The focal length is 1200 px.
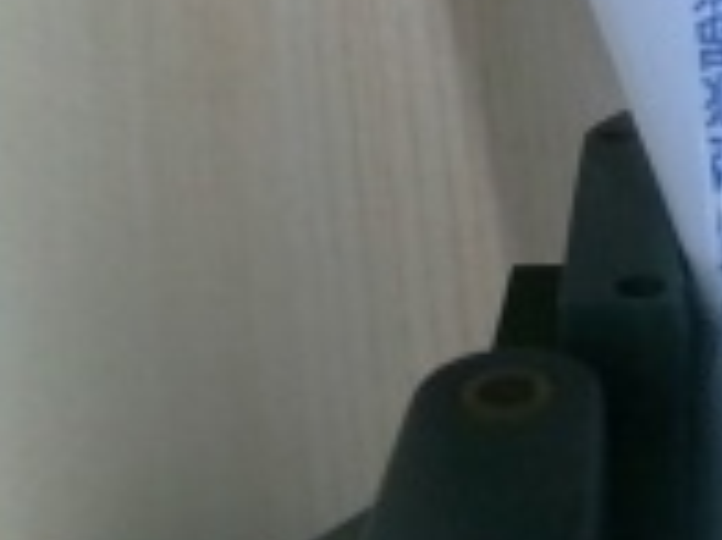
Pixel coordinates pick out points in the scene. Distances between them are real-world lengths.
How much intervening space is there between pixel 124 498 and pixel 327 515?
0.070 ft

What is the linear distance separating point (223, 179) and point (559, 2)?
0.040m

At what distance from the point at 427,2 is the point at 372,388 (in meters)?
0.042

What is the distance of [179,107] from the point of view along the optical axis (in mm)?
136

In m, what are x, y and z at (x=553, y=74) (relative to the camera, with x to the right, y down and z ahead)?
(0.020, -0.021, 0.128)

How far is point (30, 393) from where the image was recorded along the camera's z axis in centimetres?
14.0

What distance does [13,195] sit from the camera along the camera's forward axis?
0.457ft

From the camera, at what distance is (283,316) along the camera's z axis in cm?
13.5

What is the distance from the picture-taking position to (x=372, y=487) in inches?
5.28

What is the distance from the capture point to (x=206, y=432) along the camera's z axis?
0.450 feet

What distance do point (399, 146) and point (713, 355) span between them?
2.28 inches

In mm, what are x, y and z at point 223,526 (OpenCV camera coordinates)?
(-13, 26, 137)

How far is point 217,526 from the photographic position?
0.450 ft

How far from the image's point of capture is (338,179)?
13.3 centimetres

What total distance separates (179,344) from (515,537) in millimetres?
81

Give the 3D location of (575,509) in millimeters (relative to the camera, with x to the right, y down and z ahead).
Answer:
(11, 12, 62)

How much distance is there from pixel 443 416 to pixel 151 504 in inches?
2.93

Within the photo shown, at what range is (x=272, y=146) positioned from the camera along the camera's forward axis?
0.134 m
